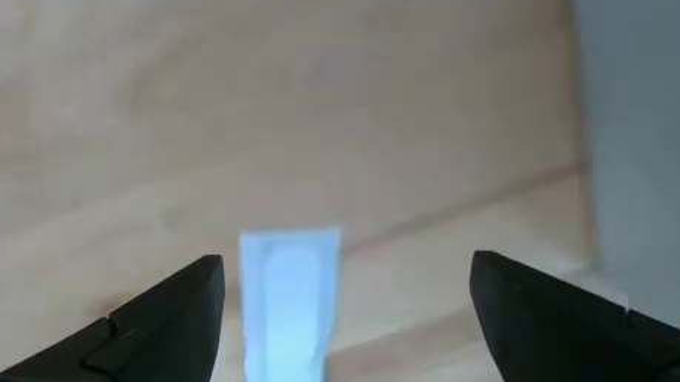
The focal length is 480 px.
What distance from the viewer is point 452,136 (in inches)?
6.04

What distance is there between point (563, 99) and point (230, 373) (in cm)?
15.2

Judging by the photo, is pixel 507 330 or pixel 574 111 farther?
pixel 574 111

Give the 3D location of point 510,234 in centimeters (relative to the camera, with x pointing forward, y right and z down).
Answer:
(17.5, 6.0, 1.5)

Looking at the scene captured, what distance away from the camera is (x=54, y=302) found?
0.157 metres

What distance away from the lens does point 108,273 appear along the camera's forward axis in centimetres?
15.5

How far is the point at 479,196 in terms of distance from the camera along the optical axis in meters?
0.165

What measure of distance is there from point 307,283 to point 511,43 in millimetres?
101

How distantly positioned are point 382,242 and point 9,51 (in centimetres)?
12.6

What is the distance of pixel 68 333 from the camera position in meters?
0.163

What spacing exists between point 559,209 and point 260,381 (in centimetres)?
12.9

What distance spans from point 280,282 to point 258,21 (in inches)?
3.45

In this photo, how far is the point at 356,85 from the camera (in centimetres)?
14.0

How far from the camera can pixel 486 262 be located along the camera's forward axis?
0.335 feet

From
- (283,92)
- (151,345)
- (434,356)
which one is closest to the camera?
(151,345)

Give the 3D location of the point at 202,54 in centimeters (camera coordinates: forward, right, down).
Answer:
(12.9, -3.8, -3.8)

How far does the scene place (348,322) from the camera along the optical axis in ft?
0.596

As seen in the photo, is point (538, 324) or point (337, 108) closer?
point (538, 324)

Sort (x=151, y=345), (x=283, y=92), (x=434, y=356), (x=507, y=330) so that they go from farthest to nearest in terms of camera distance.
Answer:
(x=434, y=356)
(x=283, y=92)
(x=507, y=330)
(x=151, y=345)

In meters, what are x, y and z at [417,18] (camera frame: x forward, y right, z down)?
(0.134, 0.021, -0.048)

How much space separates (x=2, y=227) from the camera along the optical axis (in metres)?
0.141

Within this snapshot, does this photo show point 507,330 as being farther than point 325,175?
No

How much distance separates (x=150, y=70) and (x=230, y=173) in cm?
3.8
